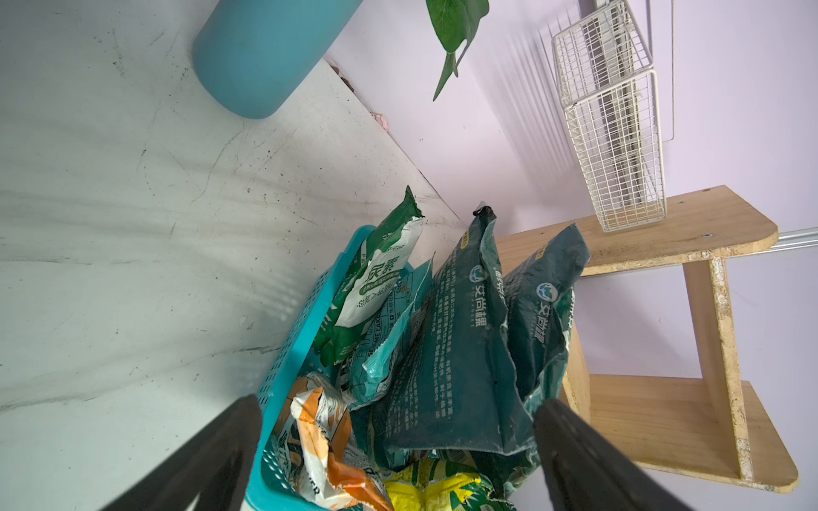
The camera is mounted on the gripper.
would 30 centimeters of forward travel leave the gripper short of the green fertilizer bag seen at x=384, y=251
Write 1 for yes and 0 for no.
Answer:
0
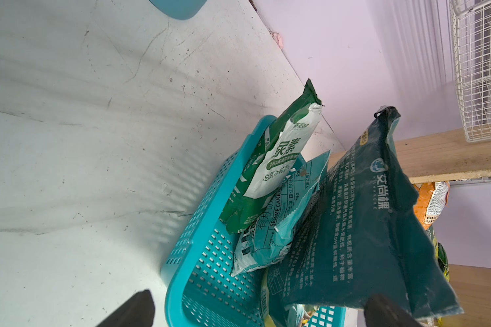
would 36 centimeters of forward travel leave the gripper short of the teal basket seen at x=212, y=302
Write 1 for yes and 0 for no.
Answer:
0
